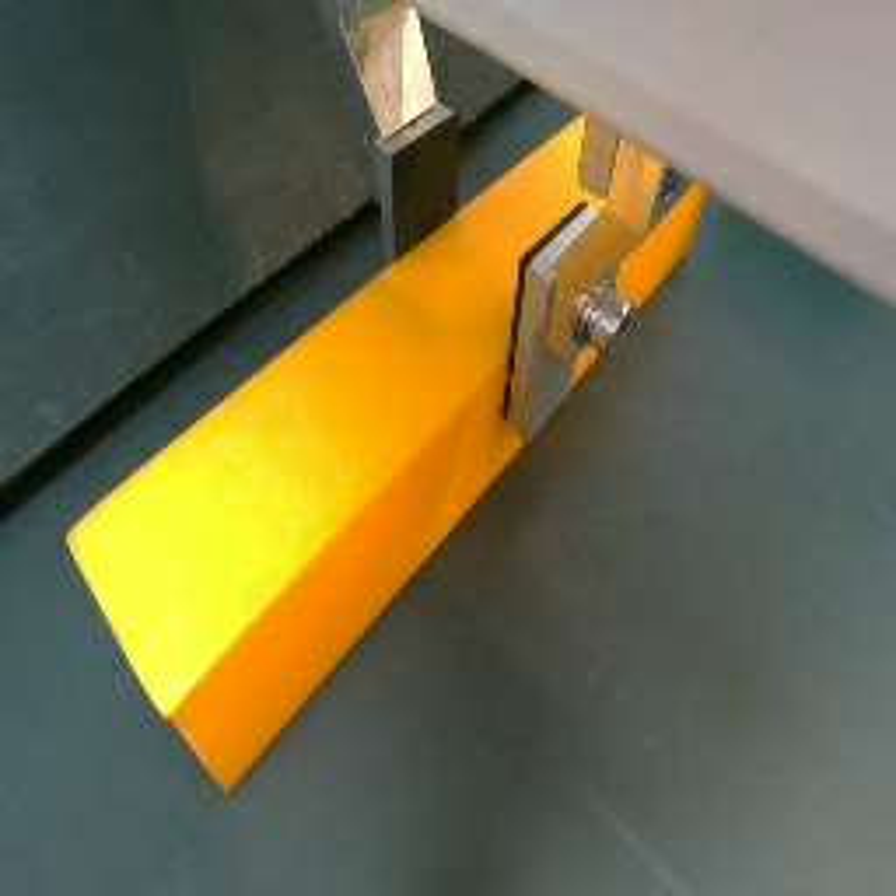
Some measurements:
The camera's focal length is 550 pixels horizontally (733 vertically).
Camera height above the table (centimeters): 12.3
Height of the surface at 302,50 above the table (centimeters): 4.3
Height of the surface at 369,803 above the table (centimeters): 0.0
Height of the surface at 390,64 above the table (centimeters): 7.3
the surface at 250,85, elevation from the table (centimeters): 4.2
